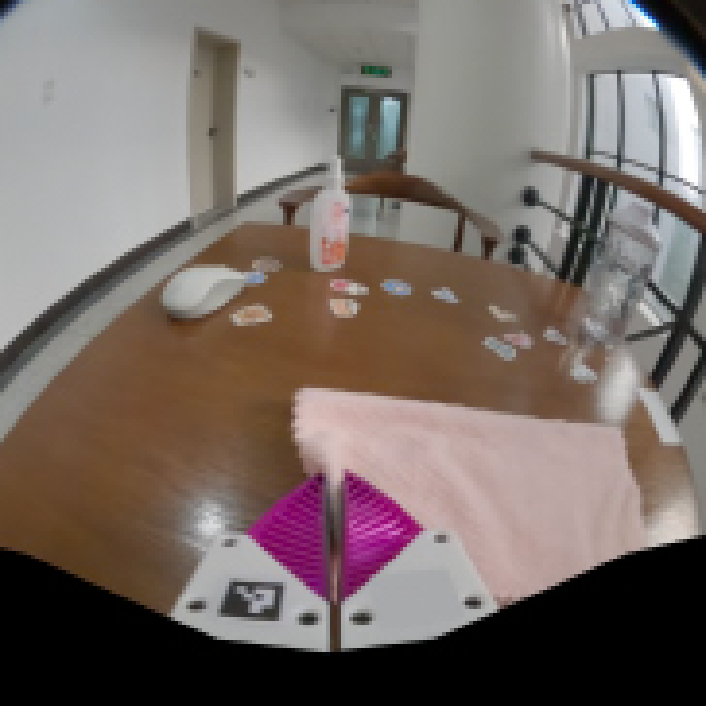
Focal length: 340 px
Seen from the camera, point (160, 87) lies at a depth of 66in.
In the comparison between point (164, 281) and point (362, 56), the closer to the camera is point (164, 281).
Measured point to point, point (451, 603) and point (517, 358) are 13in apart.
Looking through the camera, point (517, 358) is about 13in away.
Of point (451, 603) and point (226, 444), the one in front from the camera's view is point (451, 603).
